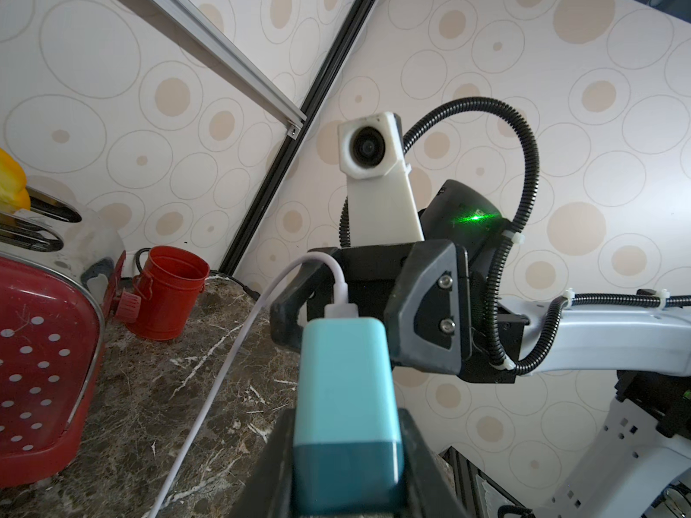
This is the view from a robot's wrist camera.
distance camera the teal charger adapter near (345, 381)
About 7.7 cm.
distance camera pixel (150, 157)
About 49.6 cm.
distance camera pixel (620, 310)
About 27.8 cm.
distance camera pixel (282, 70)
About 61.0 cm.
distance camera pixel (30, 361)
About 21.2 cm.
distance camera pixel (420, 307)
About 15.3 cm.
